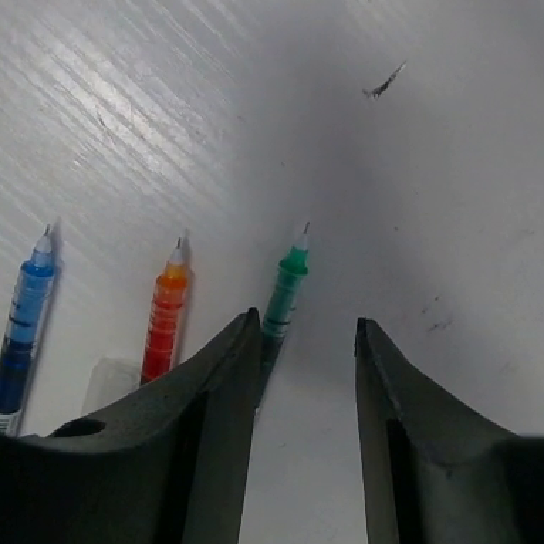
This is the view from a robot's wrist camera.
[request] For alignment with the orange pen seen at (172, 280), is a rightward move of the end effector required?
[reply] No
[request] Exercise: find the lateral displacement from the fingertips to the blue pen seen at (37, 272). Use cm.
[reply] Left: 7.9 centimetres
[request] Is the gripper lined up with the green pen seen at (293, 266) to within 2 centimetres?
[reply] Yes
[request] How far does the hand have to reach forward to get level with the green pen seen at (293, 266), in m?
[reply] ~0.025 metres
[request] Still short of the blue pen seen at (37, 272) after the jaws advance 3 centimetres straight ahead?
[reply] No
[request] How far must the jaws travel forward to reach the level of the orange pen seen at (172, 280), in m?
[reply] ~0.019 metres
